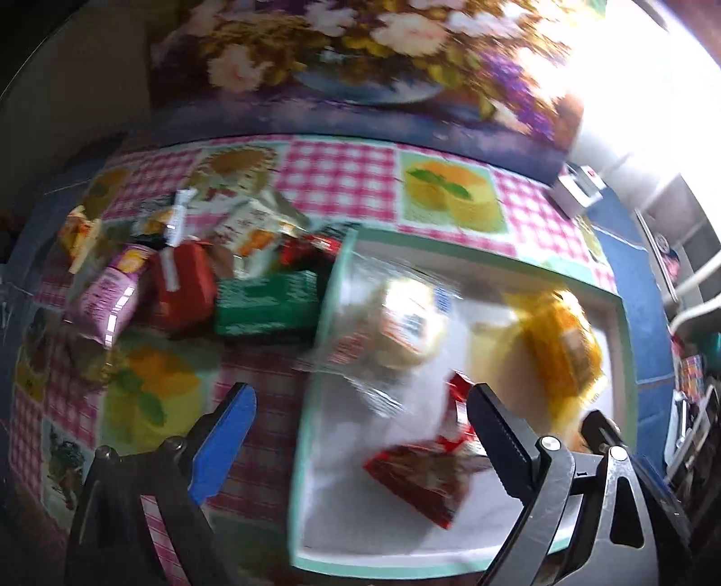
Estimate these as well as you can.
camera range to the green packet at <266, 307>	17 cm
larger camera distance the red packet at <424, 473> or the white power strip at <579, 189>	the white power strip
farther-by the point at <558, 259> vs the orange-wrapped cake at <563, 334>	8 cm
closer to viewer the point at <232, 139> vs the point at <258, 417>	the point at <258, 417>
farther of the point at <325, 107> and the point at <594, 328>	the point at <325, 107>
